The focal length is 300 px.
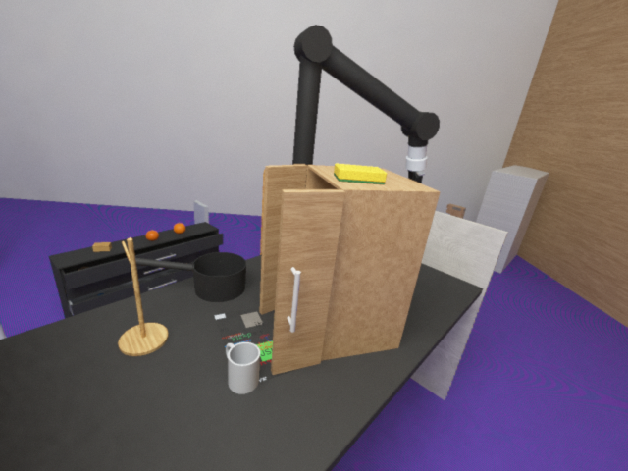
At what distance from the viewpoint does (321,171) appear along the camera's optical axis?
768 mm

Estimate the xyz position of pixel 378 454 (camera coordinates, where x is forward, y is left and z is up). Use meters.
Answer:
(1.189, -0.252, -0.859)

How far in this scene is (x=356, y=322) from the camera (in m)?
0.765

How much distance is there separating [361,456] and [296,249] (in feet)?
3.373

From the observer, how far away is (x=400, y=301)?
782 mm

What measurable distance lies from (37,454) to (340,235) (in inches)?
26.16

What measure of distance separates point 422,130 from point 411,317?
65.5 centimetres

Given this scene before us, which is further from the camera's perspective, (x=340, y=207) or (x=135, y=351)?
(x=135, y=351)

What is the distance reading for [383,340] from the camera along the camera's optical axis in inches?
32.32

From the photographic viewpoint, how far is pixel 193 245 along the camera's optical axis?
1798 mm

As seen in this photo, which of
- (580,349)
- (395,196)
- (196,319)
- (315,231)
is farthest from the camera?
(580,349)

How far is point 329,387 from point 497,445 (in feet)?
3.493

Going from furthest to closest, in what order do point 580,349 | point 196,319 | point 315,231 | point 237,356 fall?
point 580,349 > point 196,319 > point 237,356 > point 315,231

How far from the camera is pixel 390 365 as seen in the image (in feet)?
2.594

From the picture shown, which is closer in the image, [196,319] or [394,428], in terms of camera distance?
[196,319]

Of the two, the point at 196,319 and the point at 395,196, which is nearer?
the point at 395,196

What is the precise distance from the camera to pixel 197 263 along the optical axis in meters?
1.018

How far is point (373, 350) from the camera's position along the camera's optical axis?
32.54 inches

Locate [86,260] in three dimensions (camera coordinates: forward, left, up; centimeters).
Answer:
(145.9, 109.2, -12.0)

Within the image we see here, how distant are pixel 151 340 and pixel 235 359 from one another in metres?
0.239

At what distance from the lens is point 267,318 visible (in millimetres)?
914

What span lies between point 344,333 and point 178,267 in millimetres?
559

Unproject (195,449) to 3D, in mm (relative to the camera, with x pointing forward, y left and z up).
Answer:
(555, 216, -392)
